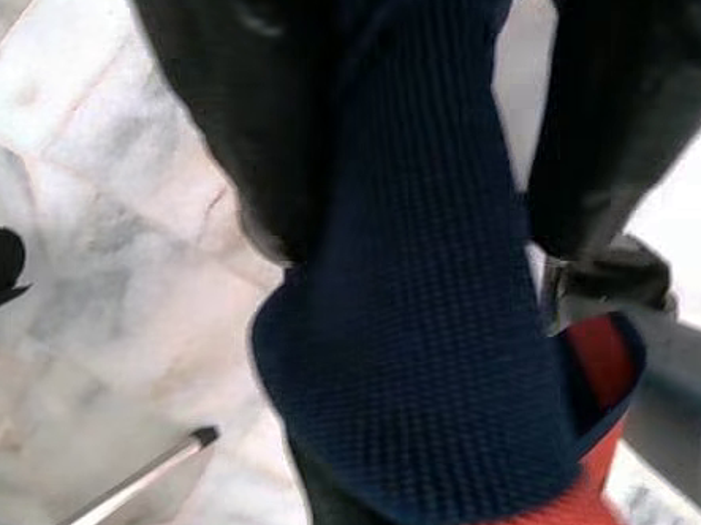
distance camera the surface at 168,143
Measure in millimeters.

839

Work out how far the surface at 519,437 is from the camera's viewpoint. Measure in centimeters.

6.5

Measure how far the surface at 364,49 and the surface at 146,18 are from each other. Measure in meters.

0.022

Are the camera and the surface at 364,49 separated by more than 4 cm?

yes

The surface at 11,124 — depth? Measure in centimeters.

86.0

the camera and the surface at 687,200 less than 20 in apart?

no

